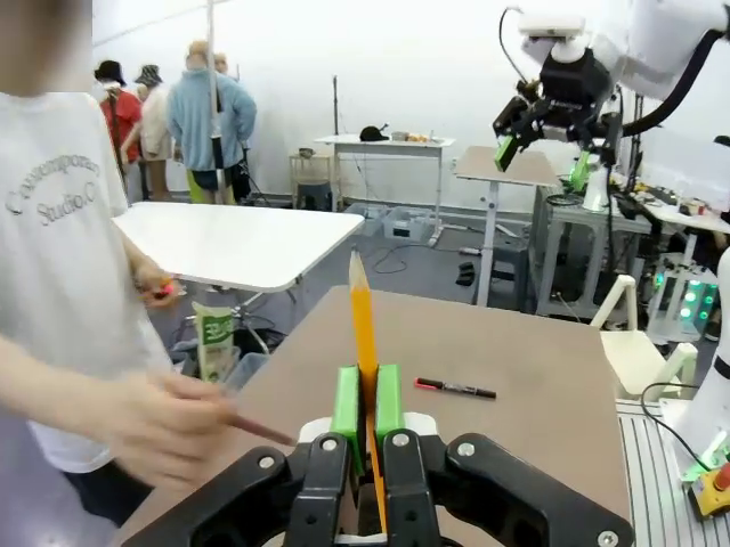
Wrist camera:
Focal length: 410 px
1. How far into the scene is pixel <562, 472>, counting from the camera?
1.6 ft
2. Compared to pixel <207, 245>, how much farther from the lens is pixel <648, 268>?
3.3 ft
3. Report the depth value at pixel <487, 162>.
8.0 ft
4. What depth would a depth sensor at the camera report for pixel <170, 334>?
7.6 ft
